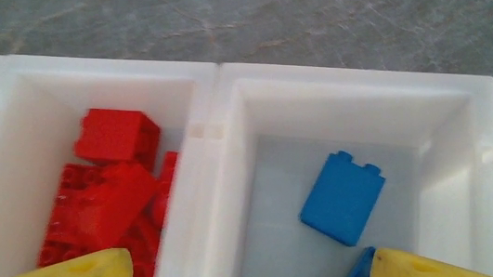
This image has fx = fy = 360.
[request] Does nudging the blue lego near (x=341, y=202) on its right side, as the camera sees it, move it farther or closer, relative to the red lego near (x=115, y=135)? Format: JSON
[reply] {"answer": "closer"}
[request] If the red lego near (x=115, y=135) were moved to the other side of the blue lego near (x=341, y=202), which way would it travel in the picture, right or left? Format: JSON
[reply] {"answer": "right"}
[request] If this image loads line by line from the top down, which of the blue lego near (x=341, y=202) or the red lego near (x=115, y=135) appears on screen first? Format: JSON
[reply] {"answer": "the red lego"}
